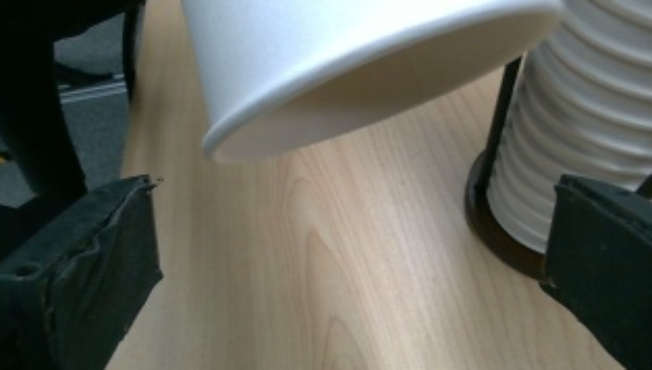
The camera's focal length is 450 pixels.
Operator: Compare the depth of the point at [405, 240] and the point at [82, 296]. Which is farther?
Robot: the point at [405, 240]
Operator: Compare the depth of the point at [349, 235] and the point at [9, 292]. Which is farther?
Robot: the point at [349, 235]
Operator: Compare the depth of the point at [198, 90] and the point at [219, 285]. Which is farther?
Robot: the point at [198, 90]
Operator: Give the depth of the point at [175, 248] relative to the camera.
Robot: 10.8 inches
